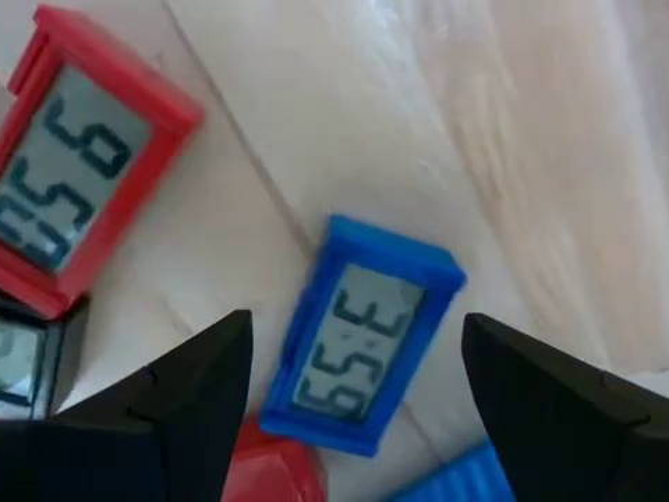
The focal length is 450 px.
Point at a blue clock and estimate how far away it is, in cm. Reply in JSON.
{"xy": [389, 279], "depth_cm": 11.4}
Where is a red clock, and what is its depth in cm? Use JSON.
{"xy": [42, 207], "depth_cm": 10.6}
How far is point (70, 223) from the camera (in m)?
0.107
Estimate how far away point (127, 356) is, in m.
0.136
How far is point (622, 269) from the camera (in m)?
0.128
